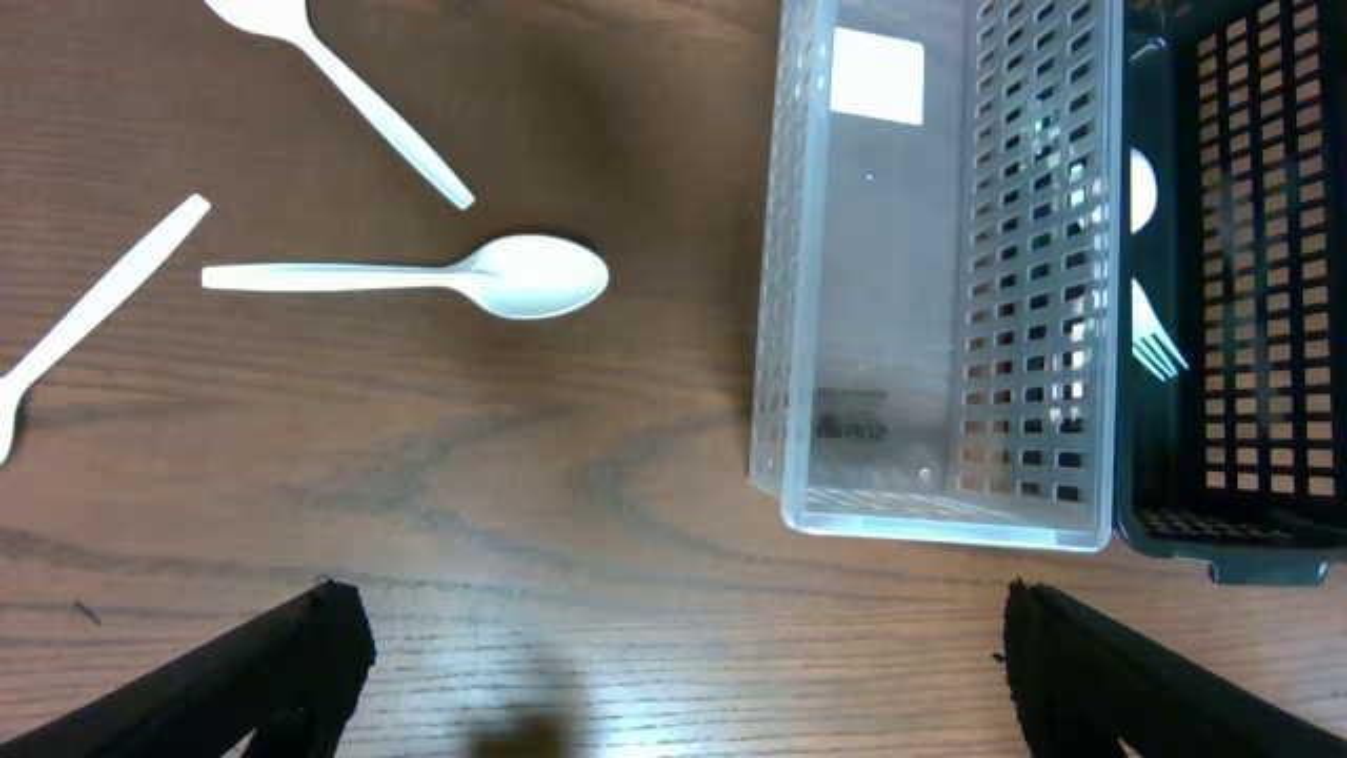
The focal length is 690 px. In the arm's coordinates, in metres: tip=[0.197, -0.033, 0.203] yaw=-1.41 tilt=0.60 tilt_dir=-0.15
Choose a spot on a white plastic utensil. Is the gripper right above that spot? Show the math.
White plastic utensil: pixel (152, 251)
Spot straight below the gripper: (577, 506)
Gap right in the picture ≈ -0.177 m
Gap up in the picture ≈ 0.105 m
Picture right, in the arm's axes = (cos(yaw), sin(yaw)) = (cos(-1.41), sin(-1.41)) = (0.160, -0.987)
Picture up, in the arm's axes = (-sin(yaw), cos(yaw)) = (0.987, 0.160)
Move = gap right · picture right + gap up · picture up = -0.177 · (0.160, -0.987) + 0.105 · (0.987, 0.160) = (0.075, 0.191) m
New position = tip + move = (0.197, -0.033) + (0.075, 0.191) = (0.272, 0.158) m
Length of the move = √(0.075² + 0.191²) = 0.205 m
Lined up (within 0.02 m)? 0.205 ≥ 0.02, so no
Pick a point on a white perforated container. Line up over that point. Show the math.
White perforated container: pixel (933, 409)
Spot straight below the gripper: (577, 506)
Gap right in the picture ≈ 0.174 m
Gap up in the picture ≈ 0.047 m
Picture right, in the arm's axes = (cos(yaw), sin(yaw)) = (cos(-1.41), sin(-1.41)) = (0.160, -0.987)
Picture up, in the arm's axes = (-sin(yaw), cos(yaw)) = (0.987, 0.160)
Move = gap right · picture right + gap up · picture up = 0.174 · (0.160, -0.987) + 0.047 · (0.987, 0.160) = (0.074, -0.164) m
New position = tip + move = (0.197, -0.033) + (0.074, -0.164) = (0.271, -0.197) m
Length of the move = √(0.074² + (-0.164)²) = 0.180 m
Lined up to begin with (within 0.02 m)? 0.180 ≥ 0.02, so no
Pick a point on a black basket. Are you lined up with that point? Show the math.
Black basket: pixel (1232, 430)
Spot straight below the gripper: (577, 506)
Gap right in the picture ≈ 0.317 m
Gap up in the picture ≈ 0.037 m
Picture right, in the arm's axes = (cos(yaw), sin(yaw)) = (cos(-1.41), sin(-1.41)) = (0.160, -0.987)
Picture up, in the arm's axes = (-sin(yaw), cos(yaw)) = (0.987, 0.160)
Move = gap right · picture right + gap up · picture up = 0.317 · (0.160, -0.987) + 0.037 · (0.987, 0.160) = (0.087, -0.307) m
New position = tip + move = (0.197, -0.033) + (0.087, -0.307) = (0.284, -0.340) m
Length of the move = √(0.087² + (-0.307)²) = 0.319 m
Lined up (within 0.02 m)? 0.319 ≥ 0.02, so no
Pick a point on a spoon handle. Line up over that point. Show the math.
Spoon handle: pixel (375, 112)
Spot straight below the gripper: (577, 506)
Gap right in the picture ≈ -0.093 m
Gap up in the picture ≈ 0.172 m
Picture right, in the arm's axes = (cos(yaw), sin(yaw)) = (cos(-1.41), sin(-1.41)) = (0.160, -0.987)
Picture up, in the arm's axes = (-sin(yaw), cos(yaw)) = (0.987, 0.160)
Move = gap right · picture right + gap up · picture up = -0.093 · (0.160, -0.987) + 0.172 · (0.987, 0.160) = (0.155, 0.119) m
New position = tip + move = (0.197, -0.033) + (0.155, 0.119) = (0.352, 0.086) m
Length of the move = √(0.155² + 0.119²) = 0.195 m
Lined up to begin with (within 0.02 m)? 0.195 ≥ 0.02, so no
